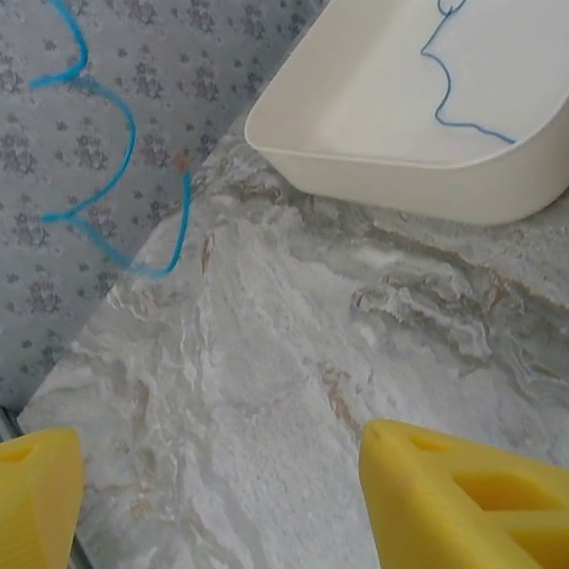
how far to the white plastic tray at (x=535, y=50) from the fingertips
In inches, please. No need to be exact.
17 in
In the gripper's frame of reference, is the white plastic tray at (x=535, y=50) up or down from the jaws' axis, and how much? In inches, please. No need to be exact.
up 2 in
